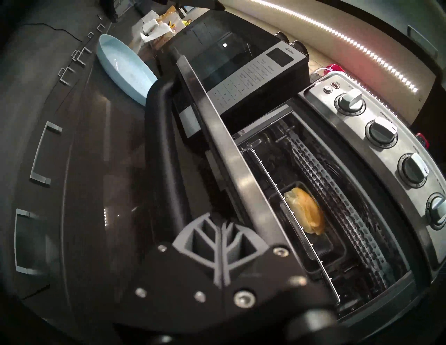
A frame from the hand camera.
**Question:** Estimate the depth separation of the bagel at 305,217 relative to point 98,284.
**Answer:** 7.1 in

**Question:** Estimate the depth separation of point 339,275 relative to point 348,184.
**Answer:** 4.6 in

**Question:** Estimate the depth separation of point 214,88 relative to point 108,81.
**Answer:** 5.6 in

**Question:** What's the camera's distance to point 302,224?
**Answer:** 10.6 in

**Question:** What is the depth value of point 352,201?
**Answer:** 10.2 in

